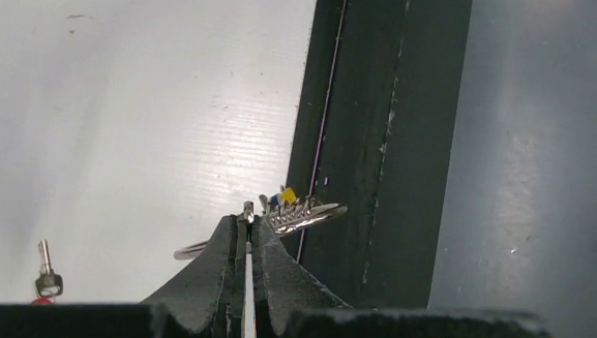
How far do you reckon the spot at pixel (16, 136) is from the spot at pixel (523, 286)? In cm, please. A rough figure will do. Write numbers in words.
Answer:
Fifty-one centimetres
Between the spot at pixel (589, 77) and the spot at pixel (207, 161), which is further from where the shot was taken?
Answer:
The spot at pixel (589, 77)
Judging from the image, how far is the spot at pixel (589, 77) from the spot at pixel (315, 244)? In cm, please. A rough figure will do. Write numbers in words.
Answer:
Thirty-four centimetres
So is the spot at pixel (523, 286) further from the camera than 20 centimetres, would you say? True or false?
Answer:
True
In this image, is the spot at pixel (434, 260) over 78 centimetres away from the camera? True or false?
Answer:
False
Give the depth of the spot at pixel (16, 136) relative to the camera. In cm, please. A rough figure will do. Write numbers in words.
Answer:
Forty centimetres
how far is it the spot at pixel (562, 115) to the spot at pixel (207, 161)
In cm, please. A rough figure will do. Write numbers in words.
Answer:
Thirty-six centimetres
